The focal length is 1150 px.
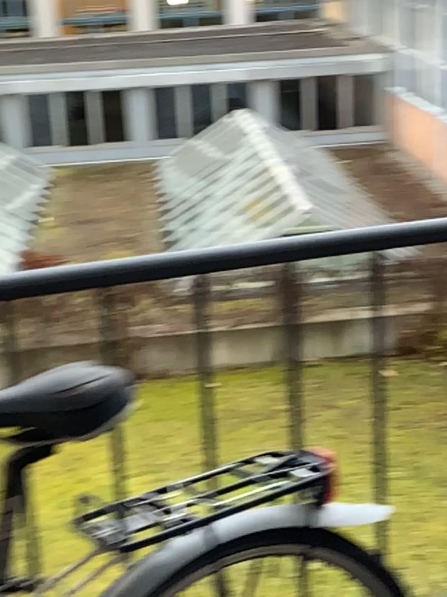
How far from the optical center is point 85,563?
1.41m

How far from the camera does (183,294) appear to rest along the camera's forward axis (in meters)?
1.49

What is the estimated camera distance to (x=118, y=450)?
1470 millimetres

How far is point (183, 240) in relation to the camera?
1508 millimetres

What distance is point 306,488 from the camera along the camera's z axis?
154cm

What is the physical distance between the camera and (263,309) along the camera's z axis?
1.54 metres

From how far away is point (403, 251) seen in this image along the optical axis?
1.57m

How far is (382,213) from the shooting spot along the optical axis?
1.70m
